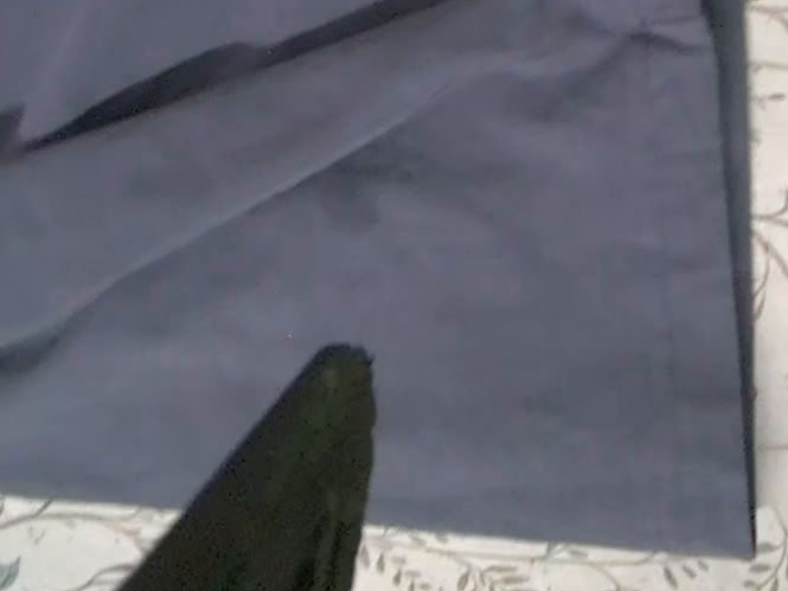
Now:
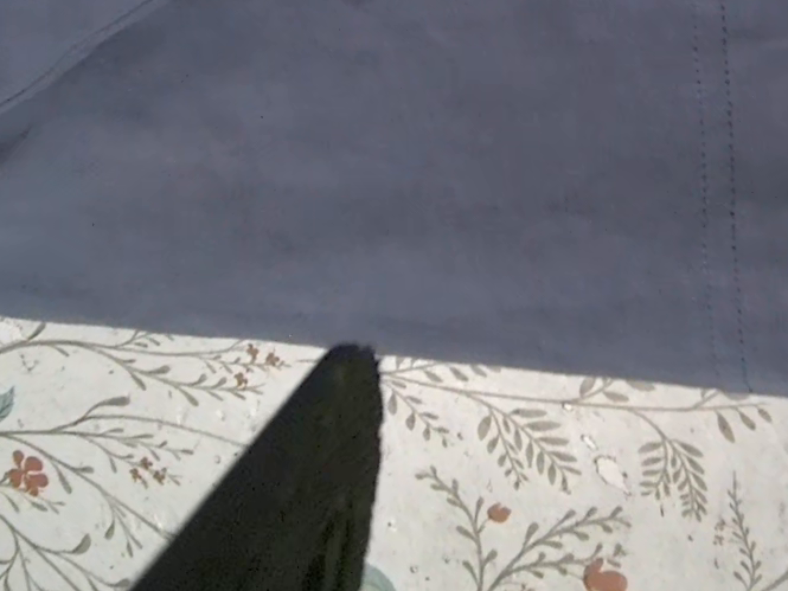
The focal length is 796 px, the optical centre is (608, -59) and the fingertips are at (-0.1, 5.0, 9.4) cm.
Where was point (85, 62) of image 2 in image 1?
[114, 287]
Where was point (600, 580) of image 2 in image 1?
out of view
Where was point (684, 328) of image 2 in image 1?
[635, 507]
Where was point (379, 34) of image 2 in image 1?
[375, 259]
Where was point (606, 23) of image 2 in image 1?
[568, 252]
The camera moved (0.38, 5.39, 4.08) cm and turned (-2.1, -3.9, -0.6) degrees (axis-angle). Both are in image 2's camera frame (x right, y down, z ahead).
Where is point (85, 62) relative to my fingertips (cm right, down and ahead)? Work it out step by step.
In image 1: (114, 287)
Lens distortion: small, but non-square pixels can throw off triangulation
Depth ~ 21.5 cm
Right of the camera ~ -14.2 cm
Down from the camera ~ 3.1 cm
Offset = (right, down, depth) - fingertips = (-14.2, 3.1, 21.5) - (-0.1, 5.0, 9.4) = (-14.1, -1.9, 12.1) cm
Would closing now pinch that exact spot? no
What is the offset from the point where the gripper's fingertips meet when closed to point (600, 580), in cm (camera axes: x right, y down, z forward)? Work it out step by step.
In image 1: out of view, so can't triangulate
Depth ~ 21.1 cm
Right of the camera ~ -0.2 cm
Down from the camera ~ 15.9 cm
Offset = (right, down, depth) - fingertips = (-0.2, 15.9, 21.1) - (-0.1, 5.0, 9.4) = (-0.1, 10.9, 11.7) cm
Would closing now pinch that exact spot? no
